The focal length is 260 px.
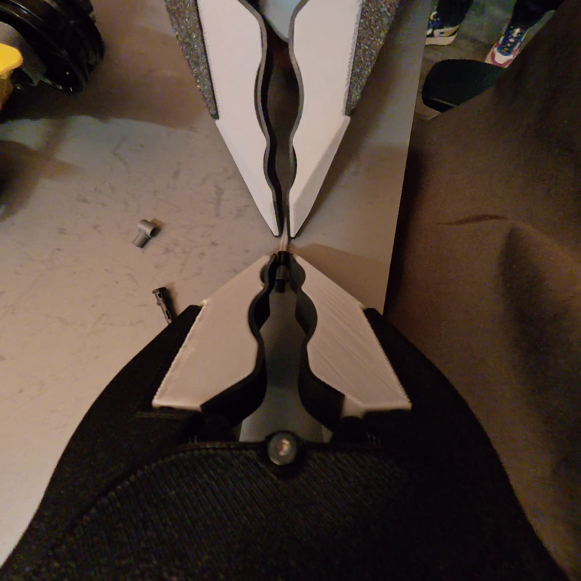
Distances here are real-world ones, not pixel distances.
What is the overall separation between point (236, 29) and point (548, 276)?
16.9 centimetres

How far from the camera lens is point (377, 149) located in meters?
0.181

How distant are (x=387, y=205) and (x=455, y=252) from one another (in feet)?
0.173

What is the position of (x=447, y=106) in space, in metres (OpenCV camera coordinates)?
(0.194, -0.229, 0.317)

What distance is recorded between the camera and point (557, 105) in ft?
0.462

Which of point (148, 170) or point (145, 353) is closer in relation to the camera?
point (145, 353)

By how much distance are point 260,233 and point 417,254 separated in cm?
9.8

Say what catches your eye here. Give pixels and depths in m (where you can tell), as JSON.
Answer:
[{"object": "small black pin", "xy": [281, 271]}, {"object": "loose grey connector", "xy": [144, 232], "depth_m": 0.142}, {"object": "thin light grey rod", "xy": [284, 240], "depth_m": 0.155}, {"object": "grey table", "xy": [78, 343], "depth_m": 0.131}]

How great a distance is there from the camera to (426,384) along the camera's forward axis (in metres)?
0.070

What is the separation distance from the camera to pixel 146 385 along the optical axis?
6.8 centimetres

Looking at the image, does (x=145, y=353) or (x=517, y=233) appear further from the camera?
(x=517, y=233)

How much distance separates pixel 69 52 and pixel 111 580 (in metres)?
0.152

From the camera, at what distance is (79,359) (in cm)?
13.0

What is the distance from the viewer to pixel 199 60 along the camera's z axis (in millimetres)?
108

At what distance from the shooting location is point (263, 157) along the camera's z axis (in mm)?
124

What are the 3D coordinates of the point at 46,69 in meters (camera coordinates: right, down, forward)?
(-0.099, -0.090, 0.101)

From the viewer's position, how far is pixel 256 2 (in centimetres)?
10.8

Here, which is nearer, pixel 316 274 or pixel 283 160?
pixel 316 274
